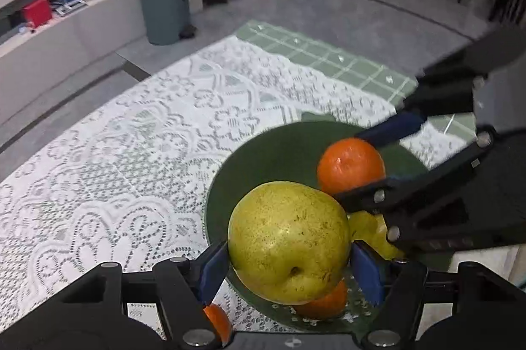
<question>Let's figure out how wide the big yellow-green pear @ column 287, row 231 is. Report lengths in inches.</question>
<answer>Just about 2.1 in.</answer>
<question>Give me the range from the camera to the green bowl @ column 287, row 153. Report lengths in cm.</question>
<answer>Approximately 30.3 cm.</answer>
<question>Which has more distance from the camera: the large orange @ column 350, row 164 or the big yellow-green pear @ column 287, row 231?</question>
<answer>It would be the large orange.</answer>
